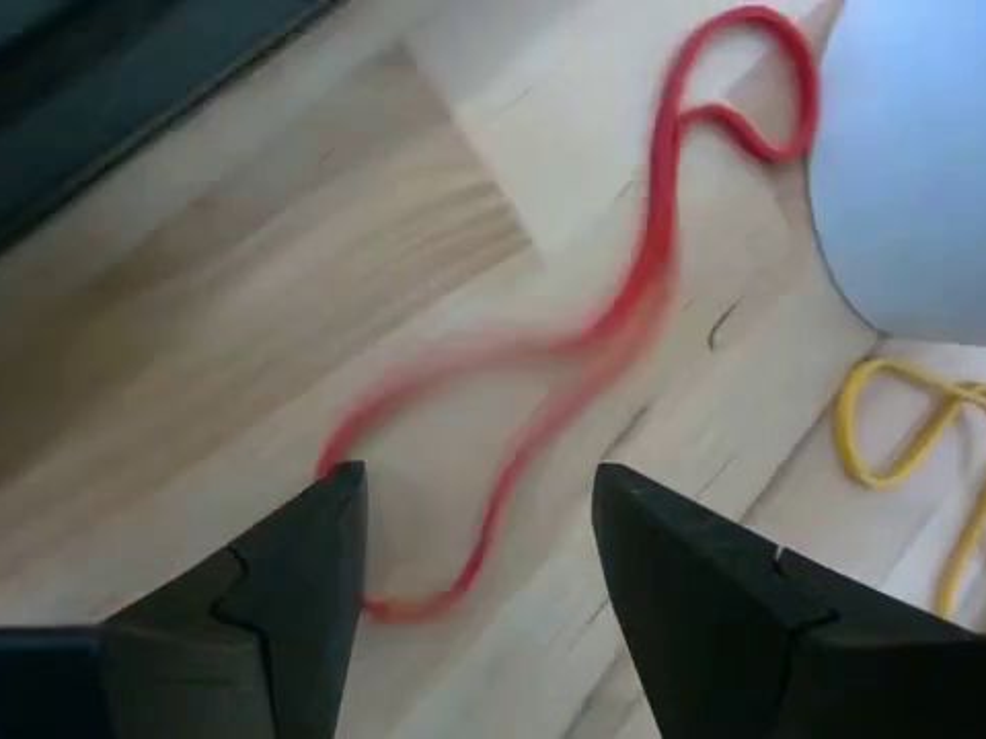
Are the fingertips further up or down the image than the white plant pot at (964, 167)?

down

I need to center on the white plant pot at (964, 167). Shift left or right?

right

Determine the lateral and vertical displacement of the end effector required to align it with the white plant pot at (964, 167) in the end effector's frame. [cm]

8.7 right, 5.0 up

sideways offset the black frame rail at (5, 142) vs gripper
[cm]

5.6 left

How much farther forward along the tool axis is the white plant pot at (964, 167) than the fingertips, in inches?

1.1

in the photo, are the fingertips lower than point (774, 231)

yes

